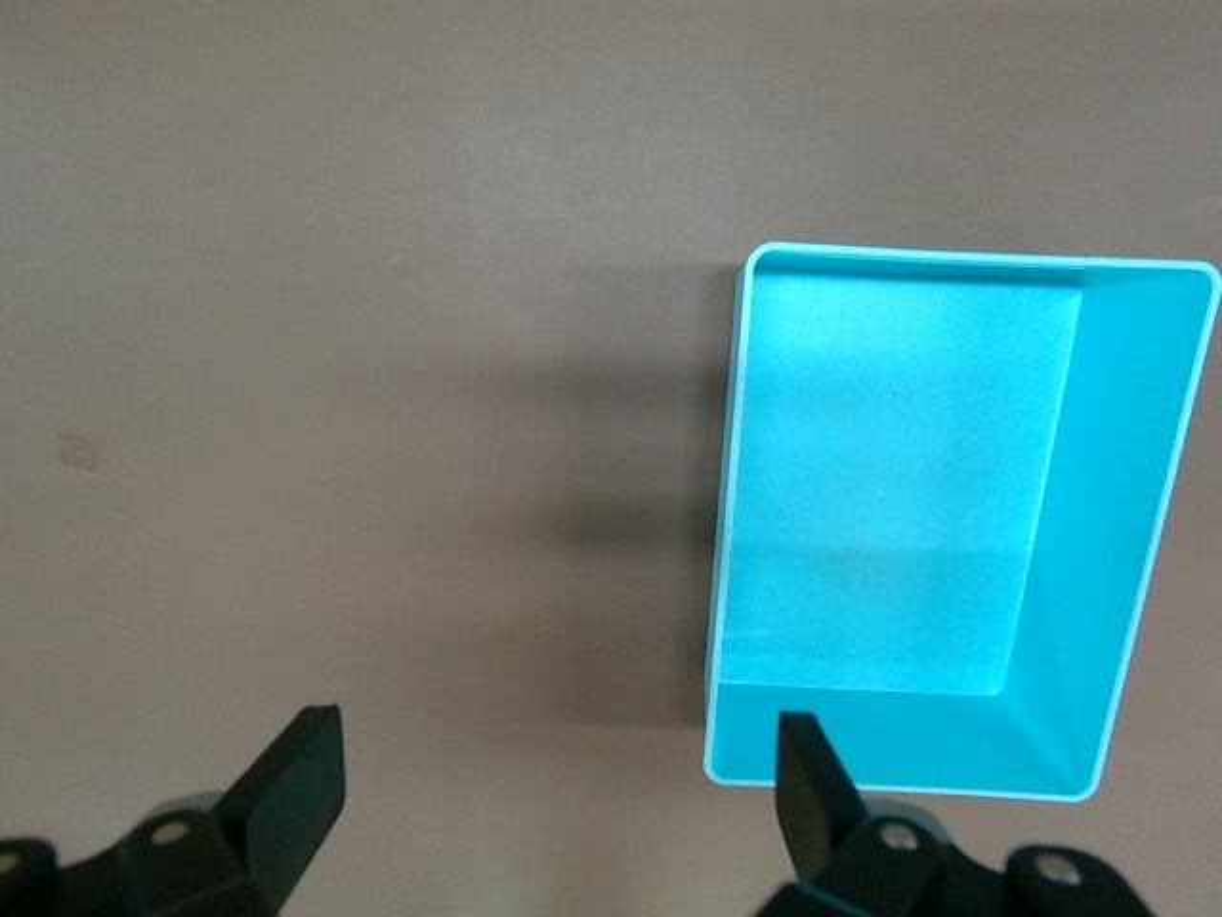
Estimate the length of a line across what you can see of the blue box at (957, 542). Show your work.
Actual size ≈ 33.0 cm
Edge pixels: (939, 791), (980, 255)
Size in pixels = √((980 - 939)² + (791 - 255)²) = 538 px
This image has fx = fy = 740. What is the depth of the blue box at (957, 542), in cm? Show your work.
Distance from the camera = focal length · actual size / size in pixels = 740 · 33.0 / 538 = 45.4 cm
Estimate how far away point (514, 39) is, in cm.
44.6
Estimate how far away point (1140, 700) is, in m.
0.545
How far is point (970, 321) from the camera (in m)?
0.482
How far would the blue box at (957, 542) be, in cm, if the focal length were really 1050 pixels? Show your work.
Distance from the camera = focal length · actual size / size in pixels = 1050 · 33.0 / 538 = 64.4 cm
